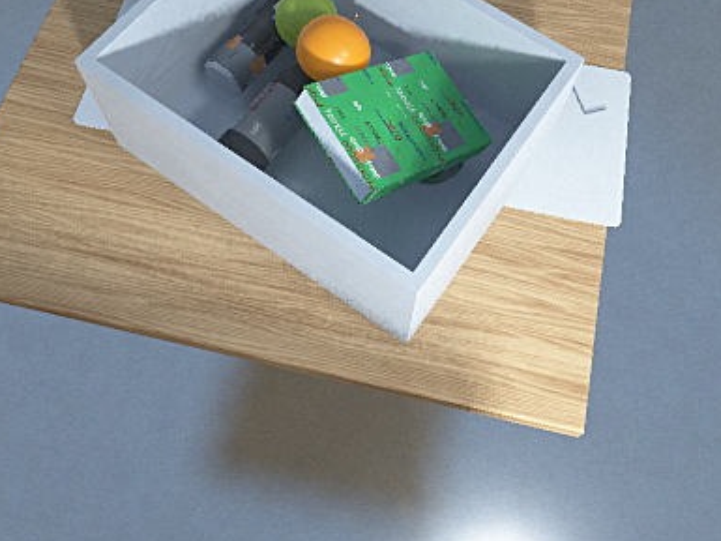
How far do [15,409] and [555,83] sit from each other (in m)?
1.413

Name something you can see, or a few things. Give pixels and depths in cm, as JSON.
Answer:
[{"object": "book", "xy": [392, 124], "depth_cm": 83.0}]

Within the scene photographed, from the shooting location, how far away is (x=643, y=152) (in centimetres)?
197.9

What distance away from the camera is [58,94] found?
0.968 metres

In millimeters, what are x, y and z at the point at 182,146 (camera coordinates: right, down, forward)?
(-171, -119, 791)

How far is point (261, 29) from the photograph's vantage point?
935 millimetres

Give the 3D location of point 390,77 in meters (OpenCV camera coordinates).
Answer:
(0.032, -0.205, 0.859)

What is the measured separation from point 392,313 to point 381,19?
359 mm

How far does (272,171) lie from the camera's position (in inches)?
36.66

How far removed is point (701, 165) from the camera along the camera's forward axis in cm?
196.7

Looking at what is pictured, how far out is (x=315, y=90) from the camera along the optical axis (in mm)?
802

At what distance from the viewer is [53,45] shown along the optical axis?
3.251 feet

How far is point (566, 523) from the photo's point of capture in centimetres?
169.7
